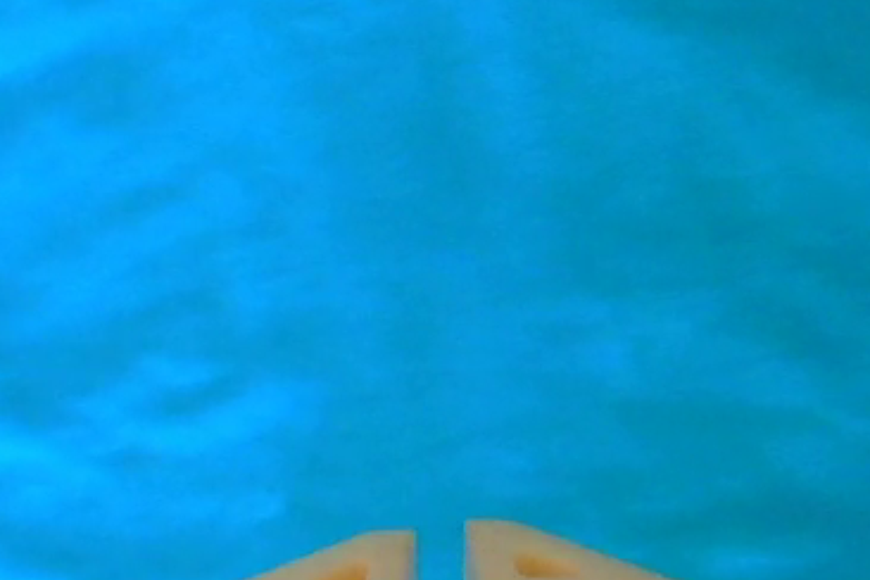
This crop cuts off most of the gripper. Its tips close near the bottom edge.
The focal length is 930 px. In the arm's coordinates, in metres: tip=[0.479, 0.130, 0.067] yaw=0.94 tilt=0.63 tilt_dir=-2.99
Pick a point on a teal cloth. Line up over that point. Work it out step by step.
Teal cloth: pixel (595, 96)
Going straight down, the gripper lands at: (576, 463)
Gap right in the picture: about 0.004 m
Gap up in the picture: about 0.052 m
Picture right, in the arm's axes = (cos(yaw), sin(yaw)) = (cos(0.94), sin(0.94)) = (0.590, 0.808)
Picture up, in the arm's axes = (-sin(yaw), cos(yaw)) = (-0.808, 0.590)
Move = gap right * picture right + gap up * picture up = 0.004 * (0.590, 0.808) + 0.052 * (-0.808, 0.590) = (-0.040, 0.034) m
Target = tip + move = (0.479, 0.130) + (-0.040, 0.034) = (0.439, 0.164) m
Length of the move = sqrt((-0.040)^2 + 0.034^2) = 0.052 m
Lined up already (within 0.02 m)? 0.052 >= 0.02, so no
